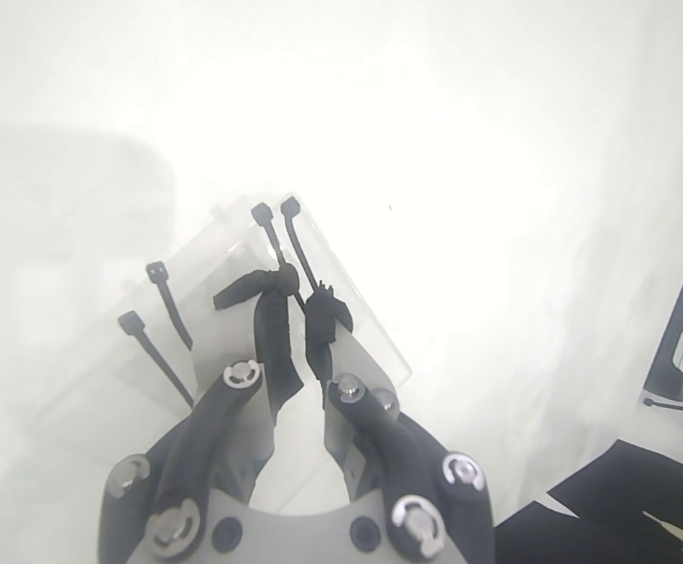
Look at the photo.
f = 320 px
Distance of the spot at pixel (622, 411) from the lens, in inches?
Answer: about 16.9 inches
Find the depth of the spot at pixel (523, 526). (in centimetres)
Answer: about 56.4 centimetres
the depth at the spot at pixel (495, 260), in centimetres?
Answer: about 22.4 centimetres
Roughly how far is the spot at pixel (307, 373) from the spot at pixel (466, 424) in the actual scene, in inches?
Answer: about 6.4 inches
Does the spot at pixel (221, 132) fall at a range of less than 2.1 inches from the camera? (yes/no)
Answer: no
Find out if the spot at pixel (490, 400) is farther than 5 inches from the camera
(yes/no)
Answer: yes
